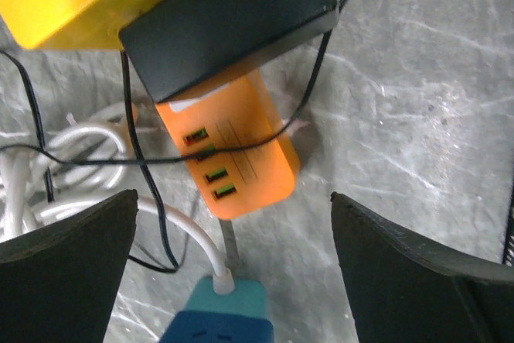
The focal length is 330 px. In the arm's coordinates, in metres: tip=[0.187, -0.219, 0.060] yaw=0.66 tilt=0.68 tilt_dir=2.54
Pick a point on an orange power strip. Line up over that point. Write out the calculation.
Orange power strip: pixel (260, 173)
Going straight down, the gripper lands at: (243, 185)
Error right in the image ≈ 0.009 m
Error up in the image ≈ 0.007 m
Image right, in the arm's axes = (cos(yaw), sin(yaw)) = (cos(0.66), sin(0.66)) = (0.790, 0.613)
Image up, in the arm's axes = (-sin(yaw), cos(yaw)) = (-0.613, 0.790)
Move = error right · image right + error up · image up = 0.009 · (0.790, 0.613) + 0.007 · (-0.613, 0.790) = (0.003, 0.011) m
Target = tip + move = (0.187, -0.219) + (0.003, 0.011) = (0.190, -0.208) m
Distance to move = √(0.003² + 0.011²) = 0.011 m
Lined up before the move (within 0.02 m)? 0.011 < 0.02, so yes
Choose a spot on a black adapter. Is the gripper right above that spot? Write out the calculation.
Black adapter: pixel (229, 26)
Going straight down, the gripper lands at: (243, 185)
Error right in the image ≈ 0.006 m (measured parallel to the ground, though from here the point appears left of the landing spot)
Error up in the image ≈ 0.068 m
Image right, in the arm's axes = (cos(yaw), sin(yaw)) = (cos(0.66), sin(0.66)) = (0.790, 0.613)
Image up, in the arm's axes = (-sin(yaw), cos(yaw)) = (-0.613, 0.790)
Move = error right · image right + error up · image up = 0.006 · (0.790, 0.613) + 0.068 · (-0.613, 0.790) = (-0.037, 0.057) m
Target = tip + move = (0.187, -0.219) + (-0.037, 0.057) = (0.150, -0.162) m
Distance to move = √((-0.037)² + 0.057²) = 0.068 m
Lined up (within 0.02 m)? 0.068 ≥ 0.02, so no
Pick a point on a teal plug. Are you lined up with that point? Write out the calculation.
Teal plug: pixel (225, 315)
Going straight down, the gripper lands at: (243, 185)
Error right in the image ≈ -0.011 m
Error up in the image ≈ -0.080 m
Image right, in the arm's axes = (cos(yaw), sin(yaw)) = (cos(0.66), sin(0.66)) = (0.790, 0.613)
Image up, in the arm's axes = (-sin(yaw), cos(yaw)) = (-0.613, 0.790)
Move = error right · image right + error up · image up = -0.011 · (0.790, 0.613) + (-0.080) · (-0.613, 0.790) = (0.040, -0.070) m
Target = tip + move = (0.187, -0.219) + (0.040, -0.070) = (0.227, -0.289) m
Distance to move = √(0.040² + (-0.070)²) = 0.081 m
Lined up (within 0.02 m)? 0.081 ≥ 0.02, so no
